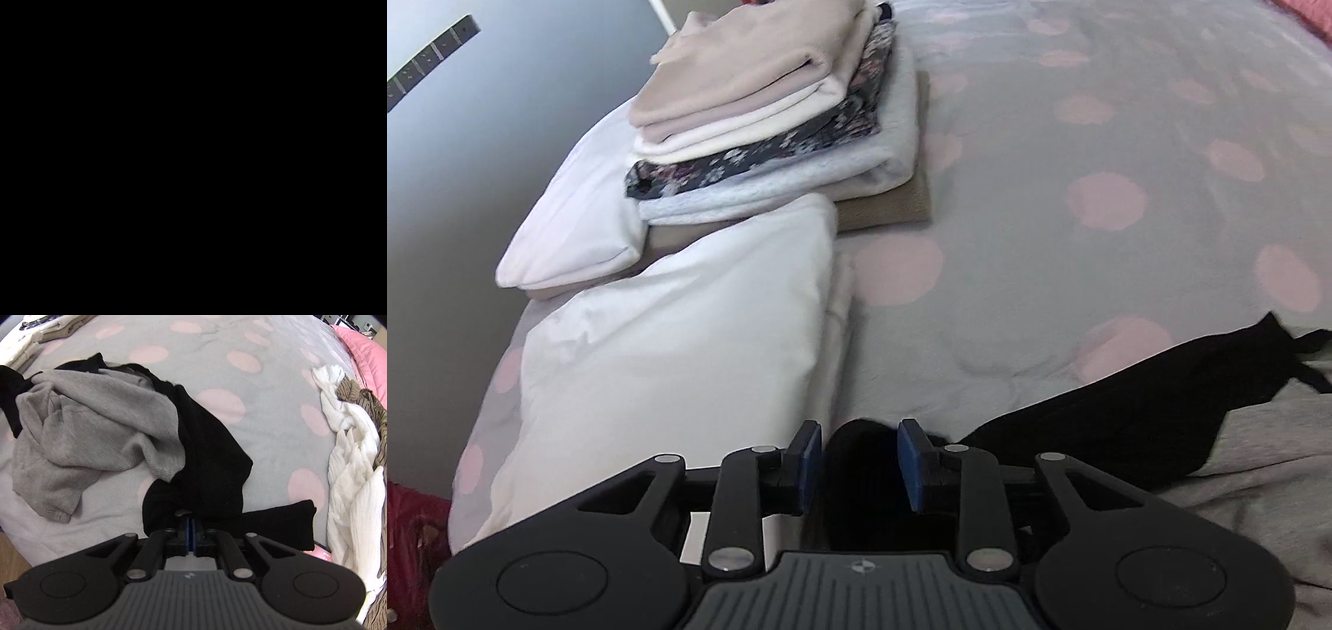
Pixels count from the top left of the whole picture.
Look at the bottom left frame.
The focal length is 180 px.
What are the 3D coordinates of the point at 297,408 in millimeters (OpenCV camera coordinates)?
(194, -126, 271)

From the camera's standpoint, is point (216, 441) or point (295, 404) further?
point (295, 404)

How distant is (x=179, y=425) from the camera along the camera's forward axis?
18.9cm

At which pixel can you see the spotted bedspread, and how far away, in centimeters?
[266,431], 24.6 centimeters

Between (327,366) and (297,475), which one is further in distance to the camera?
(327,366)

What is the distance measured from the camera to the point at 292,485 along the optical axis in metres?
0.223

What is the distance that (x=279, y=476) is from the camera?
22.5 cm

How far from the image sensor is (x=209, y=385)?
0.263 meters

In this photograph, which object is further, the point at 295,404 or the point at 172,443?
the point at 295,404

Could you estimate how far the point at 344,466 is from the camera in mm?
213

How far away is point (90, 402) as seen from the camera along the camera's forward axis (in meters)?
0.173

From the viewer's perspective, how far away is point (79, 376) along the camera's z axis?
18.3cm

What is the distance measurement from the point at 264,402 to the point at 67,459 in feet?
0.958

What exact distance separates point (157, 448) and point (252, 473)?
12.1 centimetres

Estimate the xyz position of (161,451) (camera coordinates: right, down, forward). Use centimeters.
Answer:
(-3.2, -2.9, 19.6)

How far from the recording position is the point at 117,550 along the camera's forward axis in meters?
0.071

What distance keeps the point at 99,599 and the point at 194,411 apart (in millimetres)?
204

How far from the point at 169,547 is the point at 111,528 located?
12.4cm
